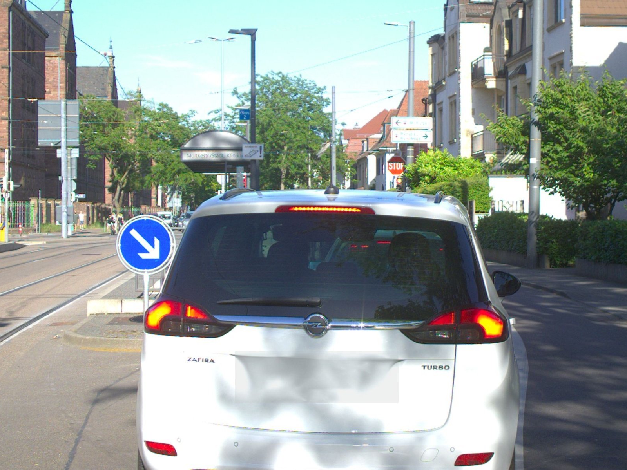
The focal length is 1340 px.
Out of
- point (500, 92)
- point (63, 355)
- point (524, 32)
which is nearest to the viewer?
point (63, 355)

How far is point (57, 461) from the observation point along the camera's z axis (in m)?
8.16

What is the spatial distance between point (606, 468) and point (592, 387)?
154 inches

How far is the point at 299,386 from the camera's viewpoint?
5.95 metres

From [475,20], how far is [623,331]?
165ft

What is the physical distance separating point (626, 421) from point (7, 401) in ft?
16.0

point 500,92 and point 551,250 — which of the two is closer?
point 551,250

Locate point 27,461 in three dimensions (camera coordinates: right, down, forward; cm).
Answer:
(-174, 138, 819)

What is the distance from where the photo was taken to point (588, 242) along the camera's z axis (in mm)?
34070

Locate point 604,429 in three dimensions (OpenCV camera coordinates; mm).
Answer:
(2160, 1440, 9983)

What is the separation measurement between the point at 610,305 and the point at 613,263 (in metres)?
6.67

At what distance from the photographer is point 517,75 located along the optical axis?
2499 inches

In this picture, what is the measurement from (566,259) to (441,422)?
28.9 meters

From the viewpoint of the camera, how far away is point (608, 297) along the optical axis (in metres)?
24.4

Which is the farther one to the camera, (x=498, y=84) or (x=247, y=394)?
(x=498, y=84)

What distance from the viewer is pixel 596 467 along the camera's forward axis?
8.36 metres

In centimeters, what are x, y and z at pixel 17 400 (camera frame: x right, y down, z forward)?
(-238, 132, 1077)

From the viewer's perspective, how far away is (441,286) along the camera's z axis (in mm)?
5877

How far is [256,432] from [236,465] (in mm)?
170

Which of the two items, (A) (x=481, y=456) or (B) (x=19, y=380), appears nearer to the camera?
(A) (x=481, y=456)

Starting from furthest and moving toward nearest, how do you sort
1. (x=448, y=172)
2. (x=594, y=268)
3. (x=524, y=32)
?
(x=524, y=32), (x=448, y=172), (x=594, y=268)

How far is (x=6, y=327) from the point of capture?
17.6 meters

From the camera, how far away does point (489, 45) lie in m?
66.8
